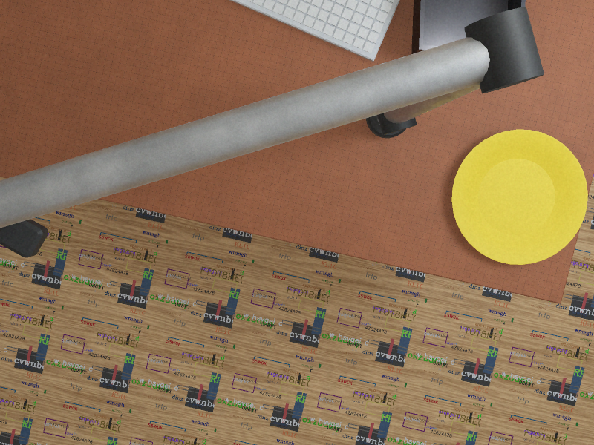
Measured point to point, the plate at x=520, y=196 and pixel x=485, y=12 are 1.1 ft apart.
The direct distance between pixel x=10, y=231 and pixel x=583, y=233 works out to 5.3 ft.
The distance separating pixel x=455, y=27 and pixel x=512, y=225 is roughly 1.2 ft.
As the crow flies, pixel x=155, y=60 to pixel x=575, y=232 is 2.6 ft.
The camera sees the plate at x=520, y=196 at a depth of 4.3 ft.
In camera coordinates, pixel x=10, y=231 has a depth of 2.8 ft.
